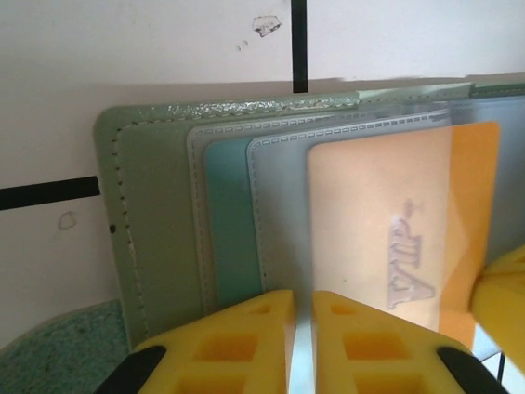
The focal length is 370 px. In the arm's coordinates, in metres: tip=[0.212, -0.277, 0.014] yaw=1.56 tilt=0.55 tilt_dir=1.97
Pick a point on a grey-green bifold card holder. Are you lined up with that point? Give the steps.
Grey-green bifold card holder: at (158, 173)
Going straight down, the gripper lands at: (301, 307)
Offset right in the image ~ -0.030 m
Offset up in the image ~ 0.038 m
Image right, in the arm's axes = (cos(yaw), sin(yaw)) = (cos(1.56), sin(1.56)) = (0.011, 1.000)
Image up, in the arm's axes = (-sin(yaw), cos(yaw)) = (-1.000, 0.011)
Move = offset right * image right + offset up * image up = -0.030 * (0.011, 1.000) + 0.038 * (-1.000, 0.011) = (-0.038, -0.030) m
Target = tip + move = (0.212, -0.277) + (-0.038, -0.030) = (0.174, -0.307) m
Length of the move = sqrt((-0.038)**2 + (-0.030)**2) = 0.048 m
Lined up (within 0.02 m)? 0.048 >= 0.02, so no
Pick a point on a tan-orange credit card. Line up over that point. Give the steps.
Tan-orange credit card: at (401, 201)
Going straight down, the gripper lands at: (301, 307)
Offset right in the image ~ 0.030 m
Offset up in the image ~ 0.024 m
Image right, in the arm's axes = (cos(yaw), sin(yaw)) = (cos(1.56), sin(1.56)) = (0.011, 1.000)
Image up, in the arm's axes = (-sin(yaw), cos(yaw)) = (-1.000, 0.011)
Move = offset right * image right + offset up * image up = 0.030 * (0.011, 1.000) + 0.024 * (-1.000, 0.011) = (-0.024, 0.030) m
Target = tip + move = (0.212, -0.277) + (-0.024, 0.030) = (0.188, -0.247) m
Length of the move = sqrt((-0.024)**2 + 0.030**2) = 0.038 m
Lined up to begin with (within 0.02 m)? 0.038 >= 0.02, so no
